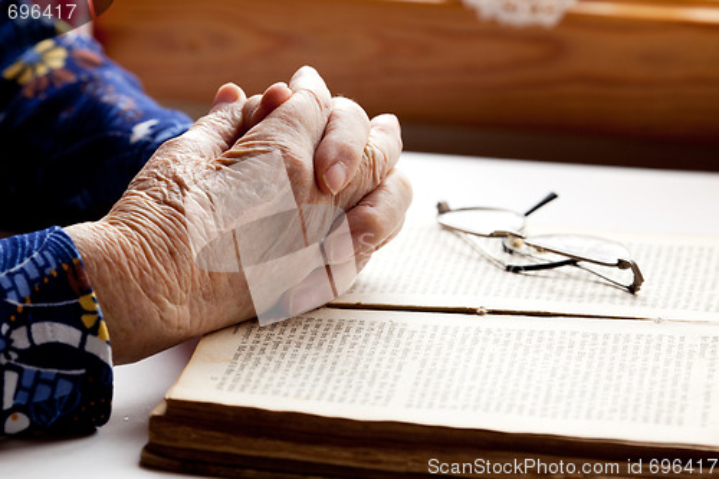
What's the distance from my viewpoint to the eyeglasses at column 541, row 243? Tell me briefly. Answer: I'd estimate 33.8 inches.
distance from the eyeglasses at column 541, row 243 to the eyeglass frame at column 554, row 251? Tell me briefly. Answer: About 0.7 inches, straight-line.
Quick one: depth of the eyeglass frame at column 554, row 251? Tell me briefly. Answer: Depth: 33.2 inches.
